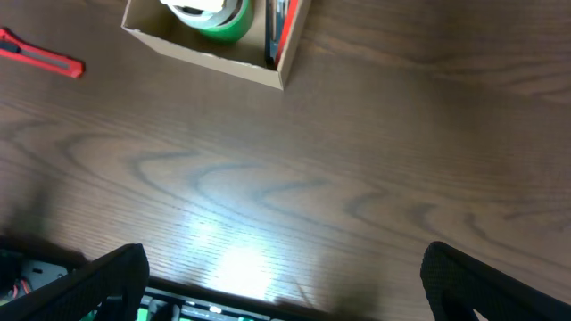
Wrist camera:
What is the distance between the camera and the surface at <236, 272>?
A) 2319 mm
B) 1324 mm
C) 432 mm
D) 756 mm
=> C) 432 mm
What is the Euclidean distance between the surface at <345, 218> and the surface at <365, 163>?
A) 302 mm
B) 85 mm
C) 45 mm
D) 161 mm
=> B) 85 mm
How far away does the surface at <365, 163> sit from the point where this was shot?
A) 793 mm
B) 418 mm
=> B) 418 mm
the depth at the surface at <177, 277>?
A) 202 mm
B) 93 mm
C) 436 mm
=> C) 436 mm
